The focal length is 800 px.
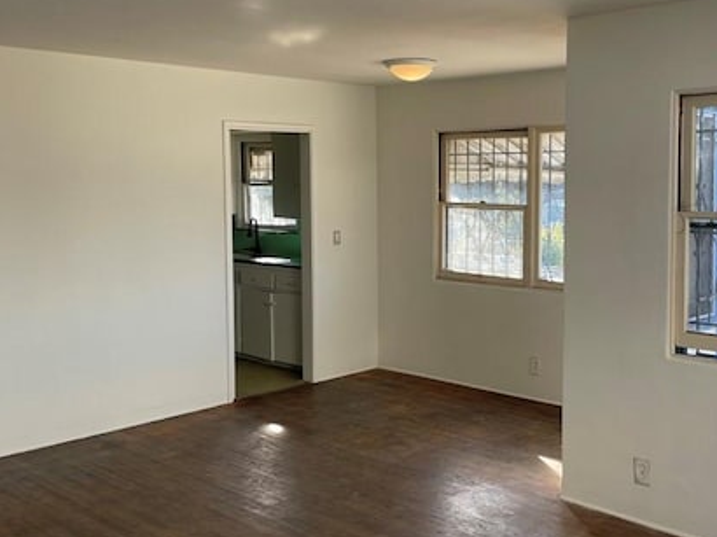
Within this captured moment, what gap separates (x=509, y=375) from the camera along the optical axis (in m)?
6.00

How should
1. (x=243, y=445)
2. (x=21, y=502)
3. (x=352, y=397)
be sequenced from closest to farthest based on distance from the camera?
1. (x=21, y=502)
2. (x=243, y=445)
3. (x=352, y=397)

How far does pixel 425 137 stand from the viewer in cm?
640

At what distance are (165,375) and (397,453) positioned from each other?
1.80 meters

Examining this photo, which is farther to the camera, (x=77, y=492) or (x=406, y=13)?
(x=77, y=492)

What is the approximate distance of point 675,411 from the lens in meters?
3.56

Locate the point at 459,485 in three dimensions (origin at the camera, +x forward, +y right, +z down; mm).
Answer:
(4279, 539, 1154)

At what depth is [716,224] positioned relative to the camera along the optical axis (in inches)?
135

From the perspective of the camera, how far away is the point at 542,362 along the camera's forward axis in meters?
5.77

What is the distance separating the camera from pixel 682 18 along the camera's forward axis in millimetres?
3368

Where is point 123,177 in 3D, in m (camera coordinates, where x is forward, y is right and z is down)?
(5.28, -1.50, -0.59)

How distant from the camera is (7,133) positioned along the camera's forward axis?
4776mm

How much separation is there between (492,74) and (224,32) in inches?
91.5

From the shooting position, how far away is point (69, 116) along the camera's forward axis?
5.00 metres

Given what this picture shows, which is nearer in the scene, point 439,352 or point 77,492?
point 77,492

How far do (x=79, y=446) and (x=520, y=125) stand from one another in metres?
3.63

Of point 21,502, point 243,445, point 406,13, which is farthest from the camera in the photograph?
point 243,445

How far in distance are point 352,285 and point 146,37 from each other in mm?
2978

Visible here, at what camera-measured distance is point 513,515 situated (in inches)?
153

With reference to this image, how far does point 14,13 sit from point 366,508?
2.85 metres

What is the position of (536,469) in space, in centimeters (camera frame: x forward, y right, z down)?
(446, 100, 113)

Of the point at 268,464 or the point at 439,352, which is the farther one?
the point at 439,352

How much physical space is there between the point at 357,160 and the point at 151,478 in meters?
3.17
